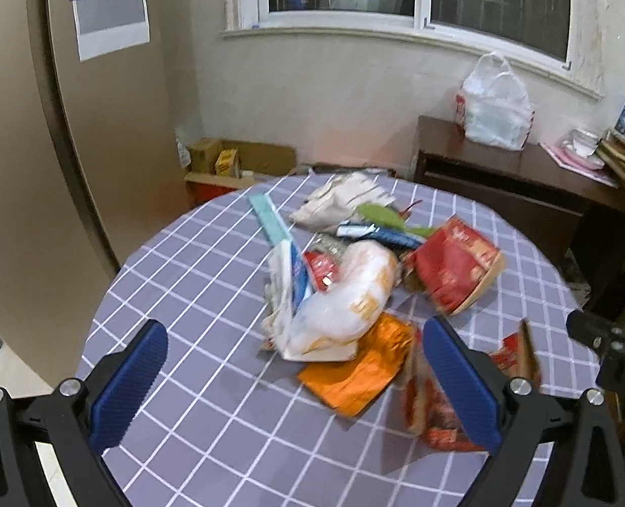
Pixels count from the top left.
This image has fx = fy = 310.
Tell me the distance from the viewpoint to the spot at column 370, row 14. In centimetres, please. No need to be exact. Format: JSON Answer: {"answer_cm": 97}
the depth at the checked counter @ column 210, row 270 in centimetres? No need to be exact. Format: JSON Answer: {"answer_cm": 33}
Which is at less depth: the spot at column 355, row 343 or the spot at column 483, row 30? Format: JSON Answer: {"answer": "spot at column 355, row 343"}
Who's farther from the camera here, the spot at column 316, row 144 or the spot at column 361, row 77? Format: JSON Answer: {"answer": "spot at column 316, row 144"}
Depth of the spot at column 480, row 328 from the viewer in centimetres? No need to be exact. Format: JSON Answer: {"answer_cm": 28}
